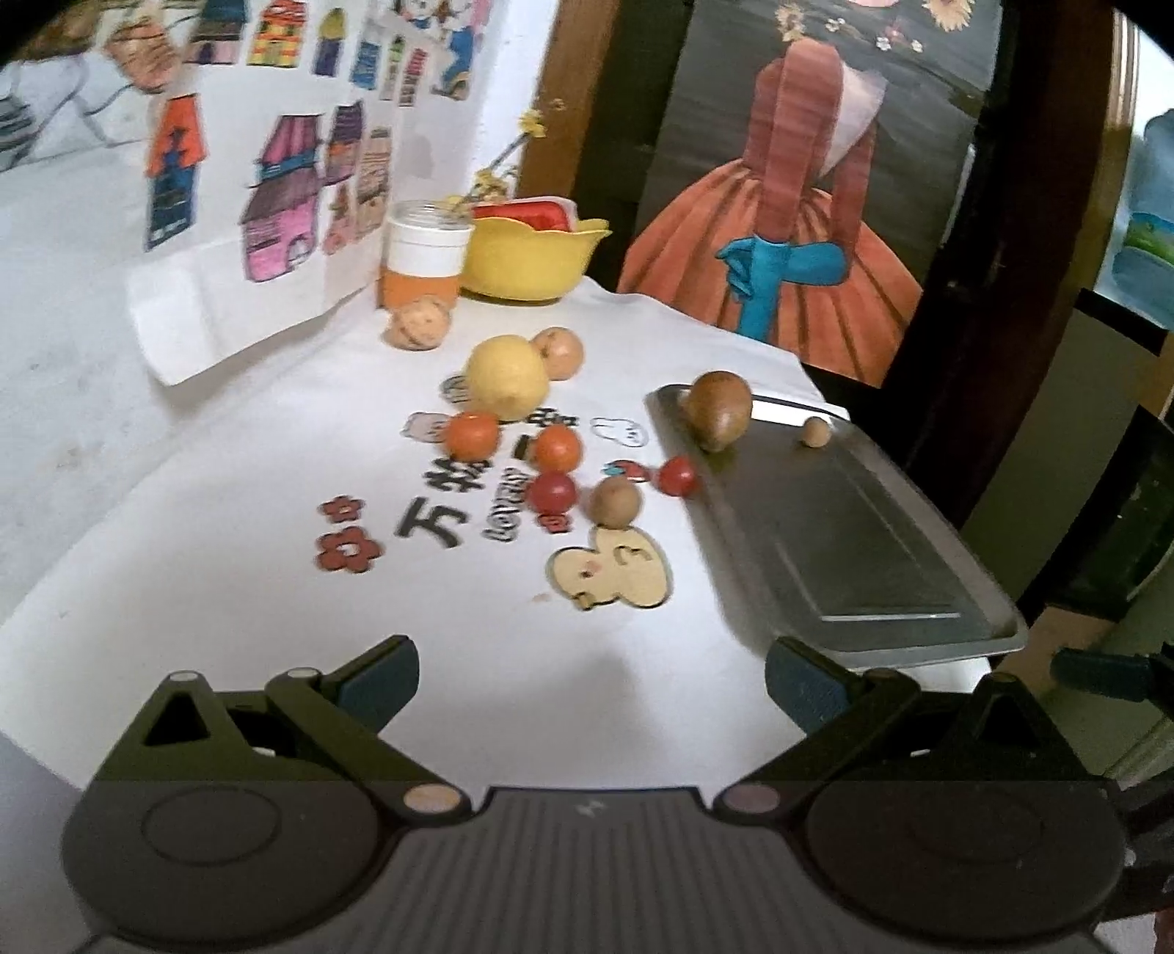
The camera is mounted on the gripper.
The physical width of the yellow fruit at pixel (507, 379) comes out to 5.0 cm.
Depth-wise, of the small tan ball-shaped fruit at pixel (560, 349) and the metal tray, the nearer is the metal tray.
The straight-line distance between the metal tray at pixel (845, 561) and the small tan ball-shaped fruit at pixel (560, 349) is 26.3 cm.
